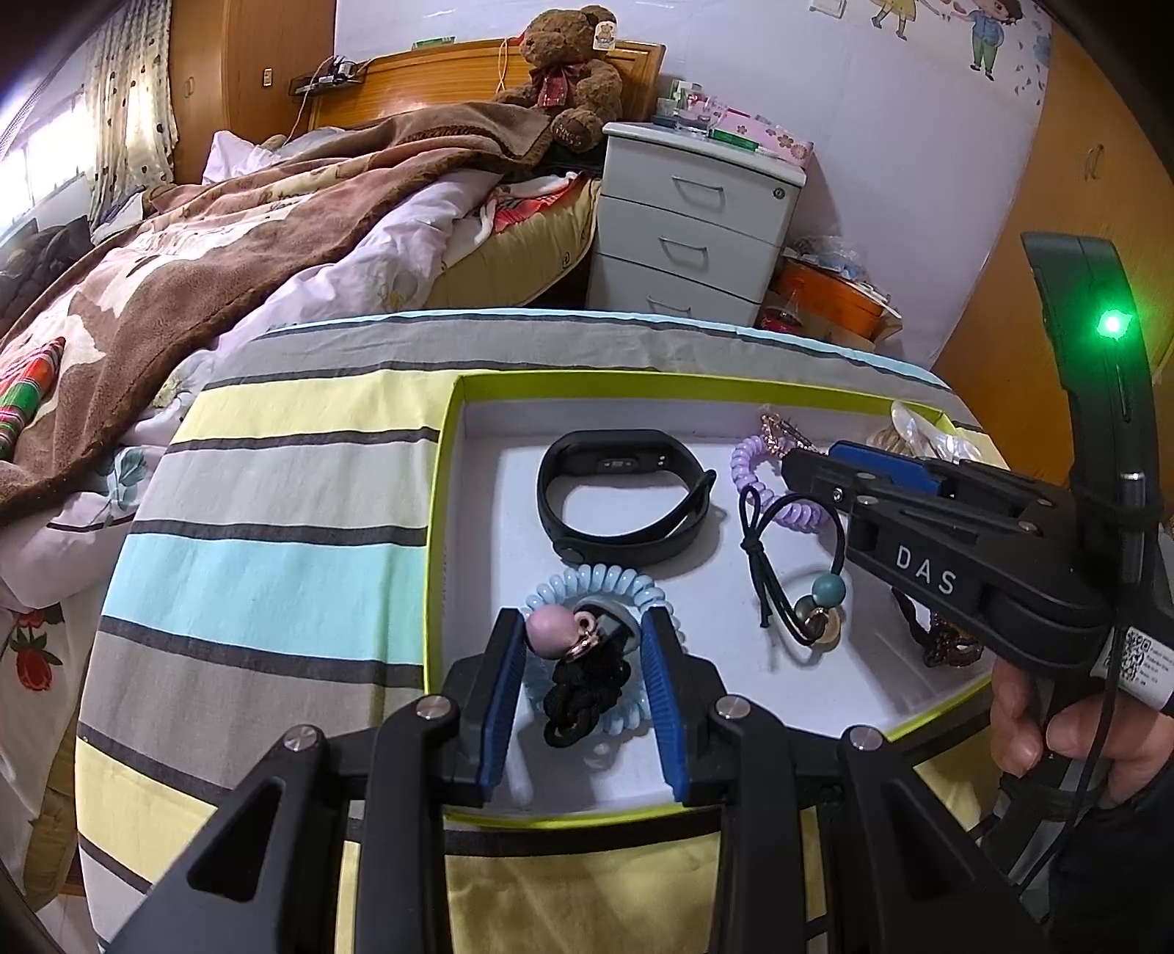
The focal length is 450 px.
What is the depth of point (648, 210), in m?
0.75
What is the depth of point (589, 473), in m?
0.17
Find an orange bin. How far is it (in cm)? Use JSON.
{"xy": [821, 293], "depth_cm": 90.7}
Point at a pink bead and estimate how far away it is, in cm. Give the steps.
Pixel: (552, 630)
Endpoints: (532, 649), (570, 611)
Apparent span = √((570 − 532)² + (649 − 611)²) = 54 px
Real span ≈ 1.4 cm
Distance = focal length × real span ÷ apparent span = 450 × 1.4 ÷ 54 = 11.7 cm
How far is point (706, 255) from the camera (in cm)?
78.0
